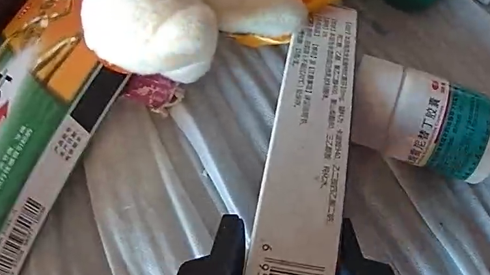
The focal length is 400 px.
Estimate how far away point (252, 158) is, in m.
0.15
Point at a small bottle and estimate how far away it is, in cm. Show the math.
Pixel: (414, 117)
Edge pixels: (411, 164), (440, 78)
Span in the image = √((440 − 411)² + (164 − 78)²) = 91 px
Actual span ≈ 3.2 cm
Depth = focal length × actual span ÷ span in the image = 400 × 3.2 ÷ 91 = 14.1 cm
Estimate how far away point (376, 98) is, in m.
0.13
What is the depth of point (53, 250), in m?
0.13
